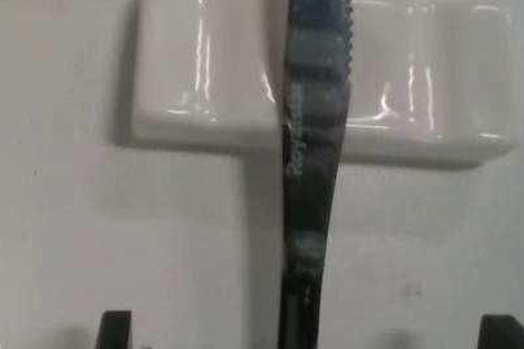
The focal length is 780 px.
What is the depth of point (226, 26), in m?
0.209
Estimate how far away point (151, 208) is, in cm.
21.7
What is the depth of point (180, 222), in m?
0.217
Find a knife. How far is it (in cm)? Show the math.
Position in the image: (313, 155)
Edges: (283, 175), (334, 177)
Apparent span = √((334 - 283)² + (177 - 175)²) = 51 px
True span ≈ 1.3 cm
Depth = focal length × true span / apparent span = 780 × 1.3 / 51 = 19.9 cm
